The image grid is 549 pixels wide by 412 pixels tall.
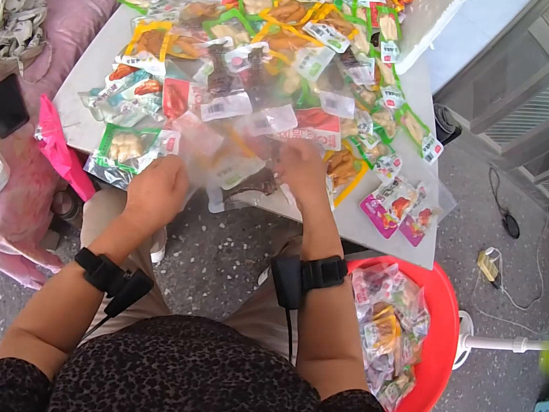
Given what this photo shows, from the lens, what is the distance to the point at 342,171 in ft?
1.77

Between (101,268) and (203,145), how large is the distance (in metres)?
0.24

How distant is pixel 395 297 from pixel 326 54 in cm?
79.5

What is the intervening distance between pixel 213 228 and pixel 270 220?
0.18 m

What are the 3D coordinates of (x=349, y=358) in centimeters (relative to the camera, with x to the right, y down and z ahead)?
(10.0, 18.1, 33.6)

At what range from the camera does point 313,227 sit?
393 millimetres

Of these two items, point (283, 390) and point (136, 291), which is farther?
point (136, 291)

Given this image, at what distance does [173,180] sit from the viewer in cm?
35.7

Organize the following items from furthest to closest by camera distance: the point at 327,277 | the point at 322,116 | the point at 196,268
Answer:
the point at 196,268 > the point at 322,116 > the point at 327,277

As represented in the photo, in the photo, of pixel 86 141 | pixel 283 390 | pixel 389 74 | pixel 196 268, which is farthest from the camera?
pixel 196 268

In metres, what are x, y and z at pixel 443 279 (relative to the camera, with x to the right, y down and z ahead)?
(0.608, 0.241, 0.940)

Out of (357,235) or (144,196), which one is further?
(357,235)

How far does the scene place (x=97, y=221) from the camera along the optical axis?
435 millimetres

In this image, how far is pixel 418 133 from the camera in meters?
0.64

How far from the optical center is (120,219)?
1.089 feet

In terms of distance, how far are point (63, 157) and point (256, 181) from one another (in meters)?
0.32

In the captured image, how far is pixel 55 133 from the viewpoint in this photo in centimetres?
41.2

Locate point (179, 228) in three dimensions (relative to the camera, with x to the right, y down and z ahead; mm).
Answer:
(-285, 67, 900)

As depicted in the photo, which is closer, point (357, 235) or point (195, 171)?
point (195, 171)

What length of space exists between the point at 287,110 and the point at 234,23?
21.1 centimetres

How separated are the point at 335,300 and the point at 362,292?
58.5cm

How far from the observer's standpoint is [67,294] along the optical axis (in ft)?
0.85

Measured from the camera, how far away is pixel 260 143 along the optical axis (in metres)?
0.49
